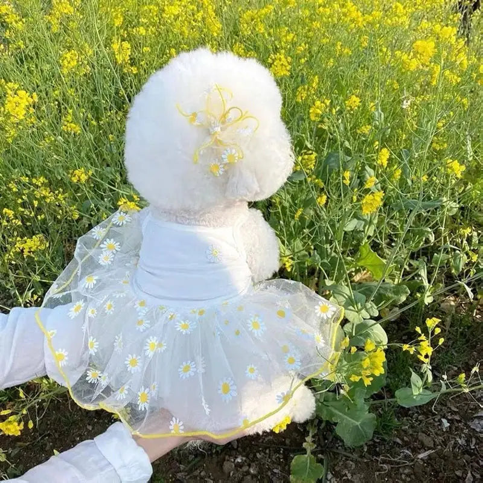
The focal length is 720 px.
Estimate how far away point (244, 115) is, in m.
0.72
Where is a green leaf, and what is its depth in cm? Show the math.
Position in the image: (383, 292)
Endpoints: (354, 288), (408, 295)
Size in pixels = √((408 − 354)² + (295 − 288)²) = 54 px
Physical size ≈ 7.0 cm
Distance from the camera = focal length × physical size ÷ size in pixels = 720 × 7.0 ÷ 54 = 93.3 cm
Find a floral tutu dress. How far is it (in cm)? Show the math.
Position in the image: (180, 328)
Endpoints: (45, 301), (332, 359)
Size in pixels = √((332 − 45)² + (359 − 301)²) = 293 px
Physical size ≈ 32.0 cm
Distance from the camera = focal length × physical size ÷ size in pixels = 720 × 32.0 ÷ 293 = 78.6 cm
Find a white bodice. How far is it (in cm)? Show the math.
Position in the image: (190, 262)
Endpoints: (139, 260), (249, 268)
Size in pixels = √((249 − 139)² + (268 − 260)²) = 110 px
Physical size ≈ 12.0 cm
Distance from the camera = focal length × physical size ÷ size in pixels = 720 × 12.0 ÷ 110 = 78.5 cm
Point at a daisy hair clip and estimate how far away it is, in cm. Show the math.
Position in the image: (221, 130)
Endpoints: (217, 84), (223, 172)
Size in pixels = √((223 − 217)² + (172 − 84)²) = 88 px
Physical size ≈ 8.8 cm
Distance from the camera = focal length × physical size ÷ size in pixels = 720 × 8.8 ÷ 88 = 72.0 cm
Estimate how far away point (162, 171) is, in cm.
73.4
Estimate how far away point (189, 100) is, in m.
0.72
